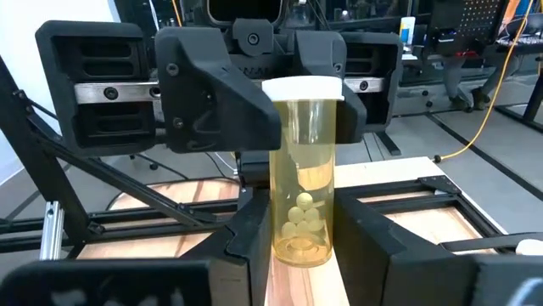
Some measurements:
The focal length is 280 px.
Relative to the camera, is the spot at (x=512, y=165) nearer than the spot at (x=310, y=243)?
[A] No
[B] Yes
A
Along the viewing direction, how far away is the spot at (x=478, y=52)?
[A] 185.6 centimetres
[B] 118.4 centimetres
A
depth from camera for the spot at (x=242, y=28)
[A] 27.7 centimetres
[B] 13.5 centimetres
B
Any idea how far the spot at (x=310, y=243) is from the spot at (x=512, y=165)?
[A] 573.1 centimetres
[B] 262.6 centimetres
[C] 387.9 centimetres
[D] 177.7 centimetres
B
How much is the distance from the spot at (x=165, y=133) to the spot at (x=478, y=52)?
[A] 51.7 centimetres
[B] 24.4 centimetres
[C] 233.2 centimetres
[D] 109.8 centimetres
C
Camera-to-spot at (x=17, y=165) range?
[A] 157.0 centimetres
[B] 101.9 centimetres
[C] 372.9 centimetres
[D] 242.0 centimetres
D
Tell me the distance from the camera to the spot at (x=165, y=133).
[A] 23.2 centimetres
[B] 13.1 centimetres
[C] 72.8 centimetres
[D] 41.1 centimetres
B
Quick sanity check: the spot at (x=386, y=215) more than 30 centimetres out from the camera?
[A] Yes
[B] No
A
